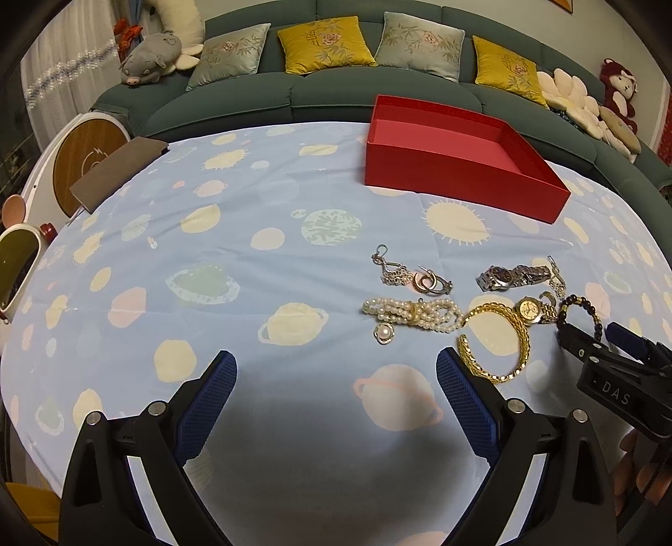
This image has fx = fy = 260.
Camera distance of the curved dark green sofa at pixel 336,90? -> 72.5 cm.
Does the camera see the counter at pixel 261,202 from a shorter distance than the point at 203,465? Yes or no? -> No.
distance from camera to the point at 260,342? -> 15.7 cm.
